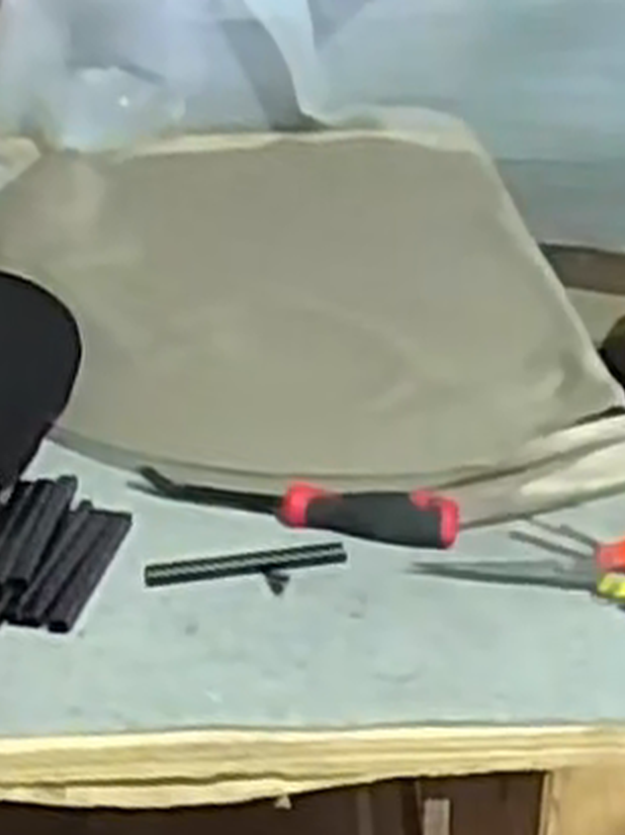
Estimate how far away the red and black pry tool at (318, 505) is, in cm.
89.5
